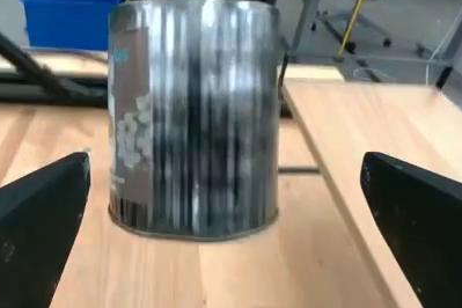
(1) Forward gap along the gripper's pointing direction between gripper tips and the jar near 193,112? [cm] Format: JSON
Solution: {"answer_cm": 2.6}
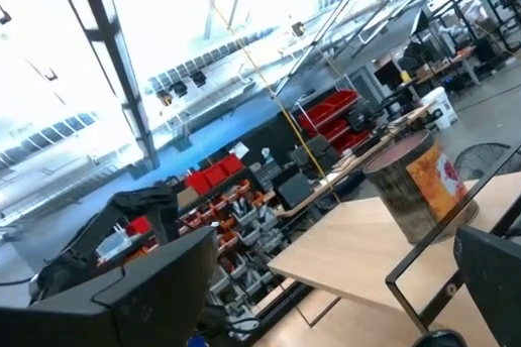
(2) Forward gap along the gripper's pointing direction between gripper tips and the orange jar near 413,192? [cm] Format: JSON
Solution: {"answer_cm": 17.8}
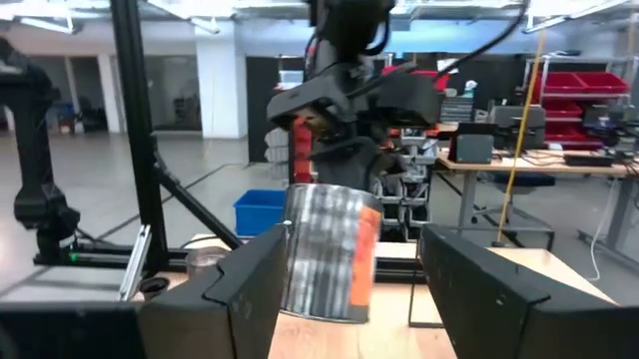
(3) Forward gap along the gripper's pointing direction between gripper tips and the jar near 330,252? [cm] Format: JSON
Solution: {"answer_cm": 8.3}
